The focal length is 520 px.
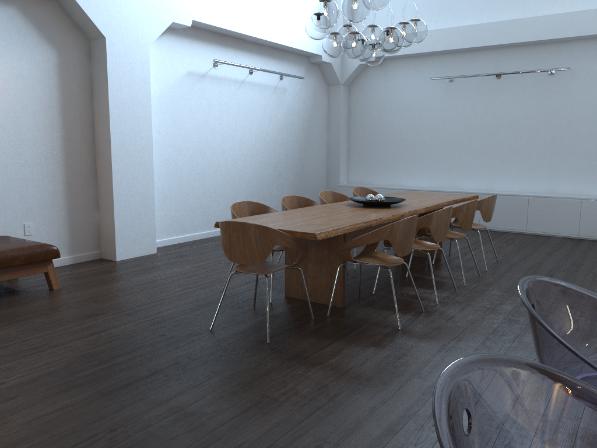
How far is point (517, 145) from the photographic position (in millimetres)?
8571

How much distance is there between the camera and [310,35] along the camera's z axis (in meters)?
4.74

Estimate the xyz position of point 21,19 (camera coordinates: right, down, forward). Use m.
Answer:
(-2.83, -2.09, 5.29)

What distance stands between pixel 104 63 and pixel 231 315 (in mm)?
3446

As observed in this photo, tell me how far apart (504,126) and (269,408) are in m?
7.43

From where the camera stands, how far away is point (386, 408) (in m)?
2.69

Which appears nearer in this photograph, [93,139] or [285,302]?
[285,302]

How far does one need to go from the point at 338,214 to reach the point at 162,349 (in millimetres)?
1971

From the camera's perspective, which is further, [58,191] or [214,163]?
[214,163]

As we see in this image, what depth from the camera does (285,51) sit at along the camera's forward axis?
8926mm

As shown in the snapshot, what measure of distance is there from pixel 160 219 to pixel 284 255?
5.96 feet

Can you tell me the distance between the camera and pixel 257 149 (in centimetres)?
855

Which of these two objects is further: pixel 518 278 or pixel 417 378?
pixel 518 278

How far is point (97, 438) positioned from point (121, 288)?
2691 mm

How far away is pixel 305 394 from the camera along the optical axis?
2.85 meters

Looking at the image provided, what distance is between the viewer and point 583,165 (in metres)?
8.06

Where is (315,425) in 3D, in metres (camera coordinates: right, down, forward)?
(0.08, 0.98, 2.53)

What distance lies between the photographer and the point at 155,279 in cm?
529

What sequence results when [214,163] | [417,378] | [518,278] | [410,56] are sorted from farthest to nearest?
1. [410,56]
2. [214,163]
3. [518,278]
4. [417,378]

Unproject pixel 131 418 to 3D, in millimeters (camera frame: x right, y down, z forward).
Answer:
(-835, 972, 2585)

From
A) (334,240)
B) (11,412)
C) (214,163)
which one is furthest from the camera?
(214,163)

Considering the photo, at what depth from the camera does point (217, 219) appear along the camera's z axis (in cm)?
791

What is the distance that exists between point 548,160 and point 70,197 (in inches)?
279
